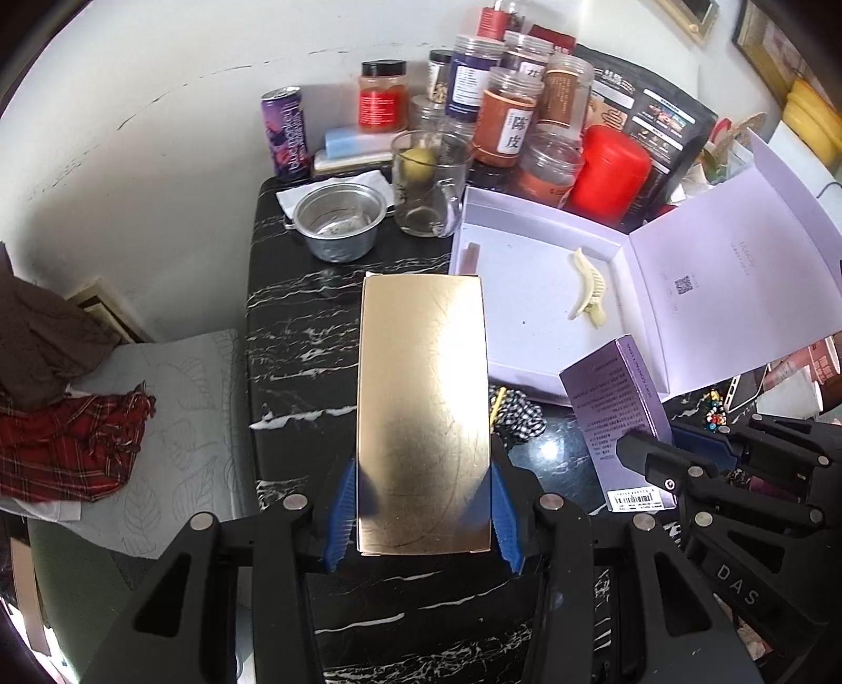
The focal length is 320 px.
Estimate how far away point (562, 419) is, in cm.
27.8
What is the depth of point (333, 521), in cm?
7.3
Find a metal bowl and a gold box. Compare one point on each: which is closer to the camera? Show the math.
Metal bowl: at (337, 219), depth ~ 35.4 cm
Gold box: at (422, 395), depth ~ 10.4 cm
Comparison: 10.4 < 35.4
Closer to the camera: gold box
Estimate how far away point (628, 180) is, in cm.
30.3
